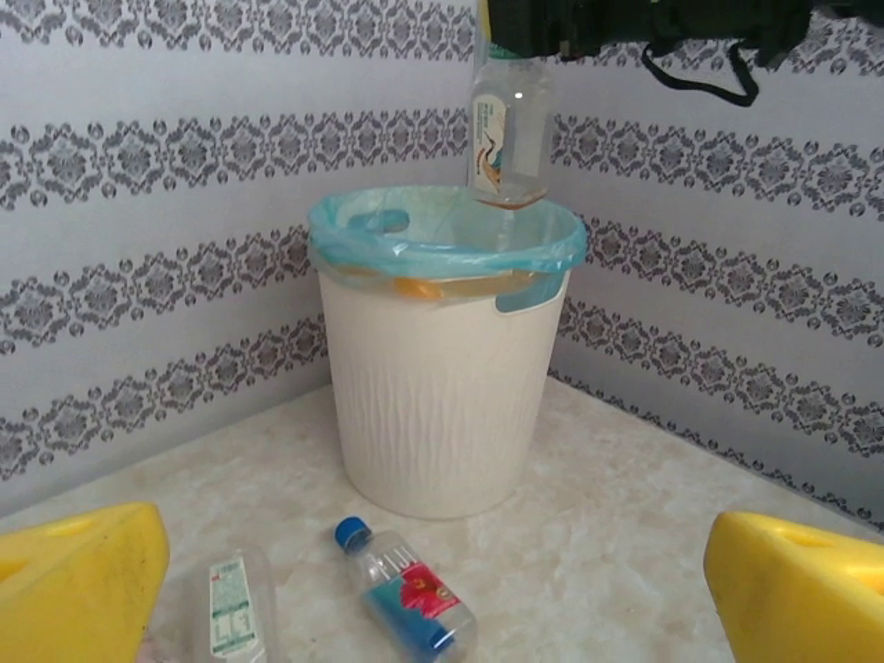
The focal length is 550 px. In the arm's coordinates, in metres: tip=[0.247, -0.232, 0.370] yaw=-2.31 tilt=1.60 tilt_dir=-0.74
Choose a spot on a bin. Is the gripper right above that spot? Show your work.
Bin: pixel (442, 401)
Spot straight below the gripper: below the picture
Gap right in the picture ≈ 0.016 m
Gap up in the picture ≈ 0.353 m
Picture right, in the arm's axes = (cos(yaw), sin(yaw)) = (cos(-2.31), sin(-2.31)) = (-0.674, -0.739)
Picture up, in the arm's axes = (-sin(yaw), cos(yaw)) = (0.739, -0.674)
Move = gap right × picture right + gap up × picture up = 0.016 × (-0.674, -0.739) + 0.353 × (0.739, -0.674) = (0.250, -0.250) m
Goal = tip + move = (0.247, -0.232) + (0.250, -0.250) = (0.497, -0.482) m
Distance to move = √(0.250² + (-0.250)²) = 0.354 m
Lined up (within 0.02 m)? 0.354 ≥ 0.02, so no
